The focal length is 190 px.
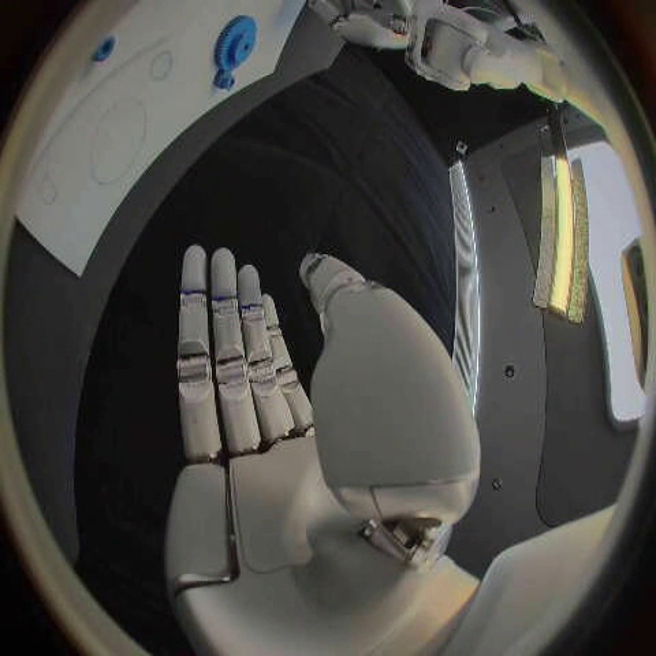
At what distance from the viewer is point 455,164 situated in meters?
1.953

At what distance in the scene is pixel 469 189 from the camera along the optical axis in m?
1.694

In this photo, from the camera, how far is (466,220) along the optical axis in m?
1.686

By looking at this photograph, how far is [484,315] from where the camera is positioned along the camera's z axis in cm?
131.7

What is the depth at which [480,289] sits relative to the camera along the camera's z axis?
4.618 ft
